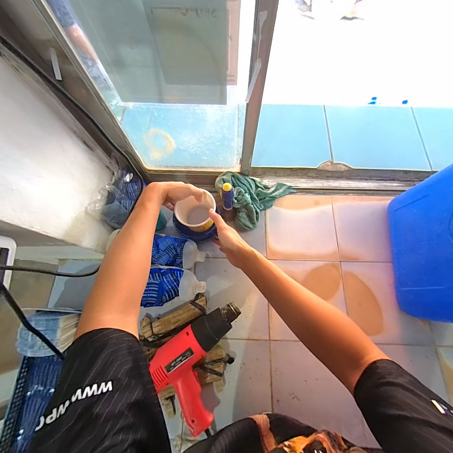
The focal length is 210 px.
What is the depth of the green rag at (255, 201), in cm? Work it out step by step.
Opposite edges: (237, 229), (287, 184)
True size ~ 19.5 cm
Apparent size = sqrt((287 - 237)**2 + (229 - 184)**2) = 67 px
Distance = focal length * true size / apparent size = 210 * 19.5 / 67 = 61.1 cm
